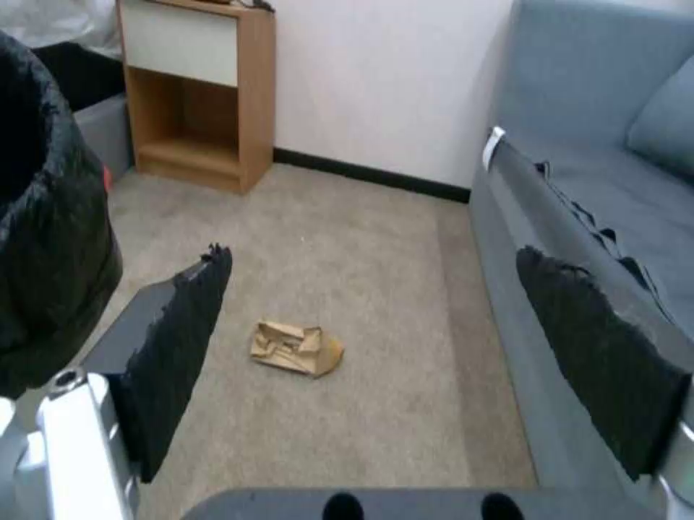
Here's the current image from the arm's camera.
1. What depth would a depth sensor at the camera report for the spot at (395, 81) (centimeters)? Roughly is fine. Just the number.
133
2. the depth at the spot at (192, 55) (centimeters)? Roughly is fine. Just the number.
107
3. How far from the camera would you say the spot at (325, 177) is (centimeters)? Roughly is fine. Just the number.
145
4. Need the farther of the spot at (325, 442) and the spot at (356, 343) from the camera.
spot at (356, 343)
